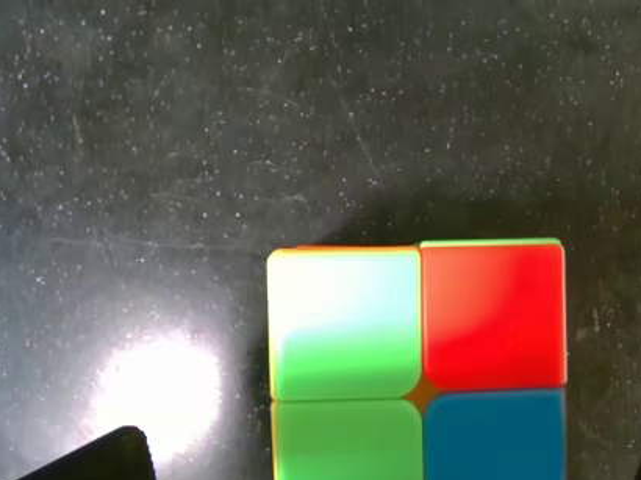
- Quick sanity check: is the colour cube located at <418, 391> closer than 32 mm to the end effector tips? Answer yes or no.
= Yes
